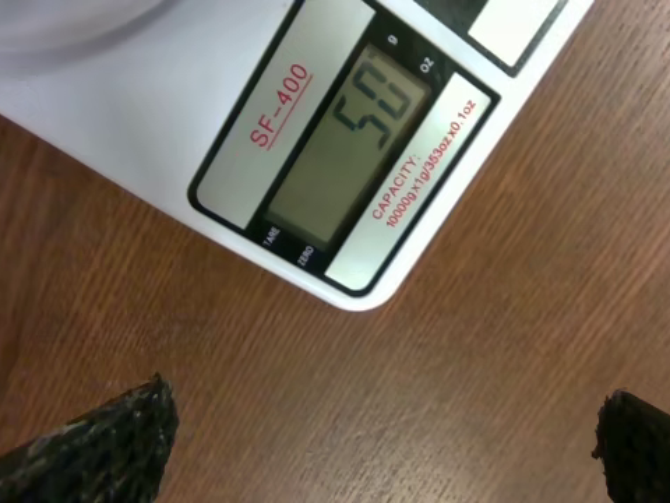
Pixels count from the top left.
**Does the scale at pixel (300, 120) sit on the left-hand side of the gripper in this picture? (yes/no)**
yes

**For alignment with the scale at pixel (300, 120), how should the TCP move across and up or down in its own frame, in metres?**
It's 0.02 metres left and 0.05 metres up.

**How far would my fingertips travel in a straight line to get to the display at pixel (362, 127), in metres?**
roughly 0.07 metres

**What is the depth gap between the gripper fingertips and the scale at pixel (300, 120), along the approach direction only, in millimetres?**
The scale at pixel (300, 120) is 47 millimetres ahead.

